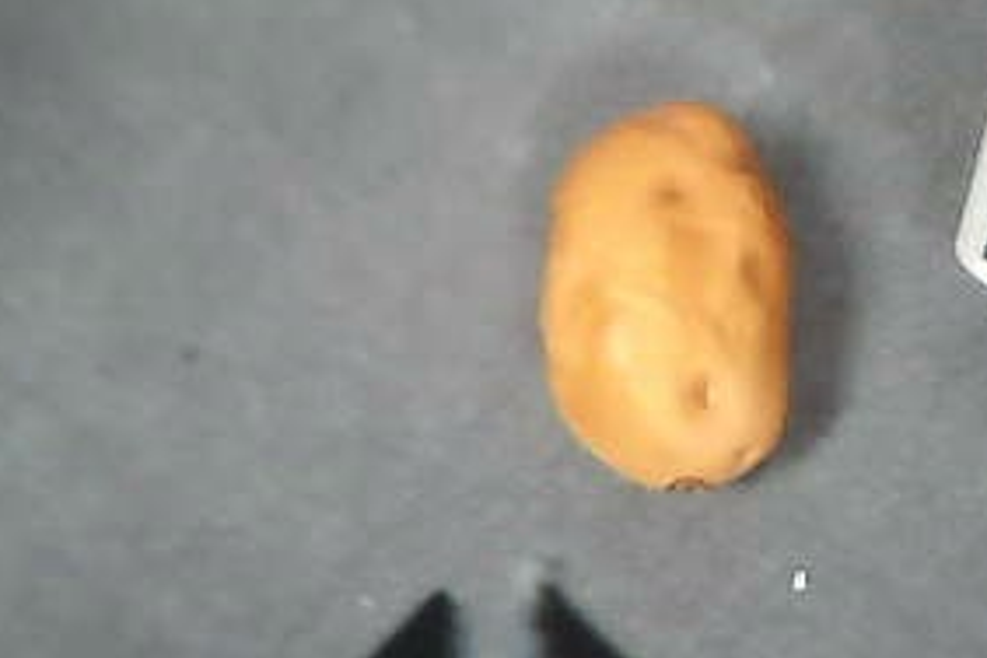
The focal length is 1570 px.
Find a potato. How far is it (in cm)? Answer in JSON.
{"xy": [670, 239], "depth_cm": 35.6}
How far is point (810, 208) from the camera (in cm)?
41.3
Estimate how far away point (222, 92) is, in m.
0.448
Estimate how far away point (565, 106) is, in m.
0.432
